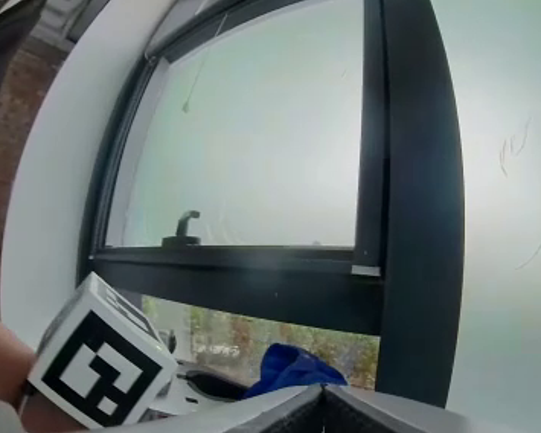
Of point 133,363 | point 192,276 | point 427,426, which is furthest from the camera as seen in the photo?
point 192,276

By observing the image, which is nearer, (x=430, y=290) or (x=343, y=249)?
(x=430, y=290)

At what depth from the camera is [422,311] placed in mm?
167

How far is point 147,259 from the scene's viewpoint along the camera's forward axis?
19.40 inches

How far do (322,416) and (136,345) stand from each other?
0.338ft

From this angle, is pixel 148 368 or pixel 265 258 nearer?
pixel 148 368

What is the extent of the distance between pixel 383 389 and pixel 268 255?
0.226 meters

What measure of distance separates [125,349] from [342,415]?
0.115m

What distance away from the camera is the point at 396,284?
0.615 ft

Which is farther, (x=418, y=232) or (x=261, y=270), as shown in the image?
(x=261, y=270)

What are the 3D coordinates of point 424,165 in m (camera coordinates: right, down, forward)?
(0.150, -0.060, 0.204)

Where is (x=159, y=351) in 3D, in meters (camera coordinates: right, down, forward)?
(-0.066, 0.070, 0.112)

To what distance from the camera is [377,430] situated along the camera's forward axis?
0.049 metres

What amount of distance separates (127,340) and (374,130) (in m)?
0.305

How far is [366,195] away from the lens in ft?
0.831

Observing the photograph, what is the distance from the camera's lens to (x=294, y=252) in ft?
1.004

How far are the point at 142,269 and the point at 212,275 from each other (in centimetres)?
24.0

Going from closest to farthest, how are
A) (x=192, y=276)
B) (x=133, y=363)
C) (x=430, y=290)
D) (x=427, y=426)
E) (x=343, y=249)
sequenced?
(x=427, y=426) → (x=133, y=363) → (x=430, y=290) → (x=343, y=249) → (x=192, y=276)

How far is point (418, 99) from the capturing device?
225mm

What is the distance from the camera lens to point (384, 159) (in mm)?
245

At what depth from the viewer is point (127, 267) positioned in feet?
1.860

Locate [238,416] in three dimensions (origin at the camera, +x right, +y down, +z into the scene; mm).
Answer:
(-15, 68, 63)

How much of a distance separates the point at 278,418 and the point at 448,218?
21.6 centimetres
